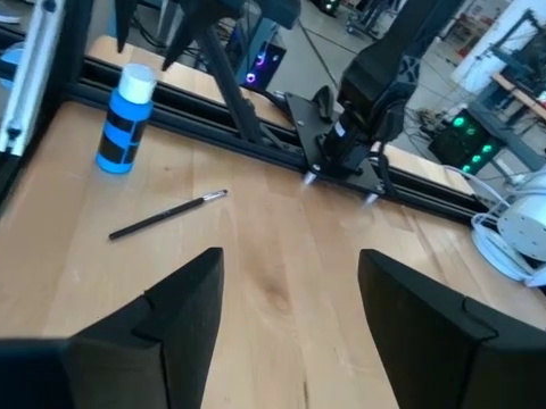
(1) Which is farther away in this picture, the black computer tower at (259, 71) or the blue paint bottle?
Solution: the black computer tower
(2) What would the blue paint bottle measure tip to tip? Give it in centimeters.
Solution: 10.1 cm
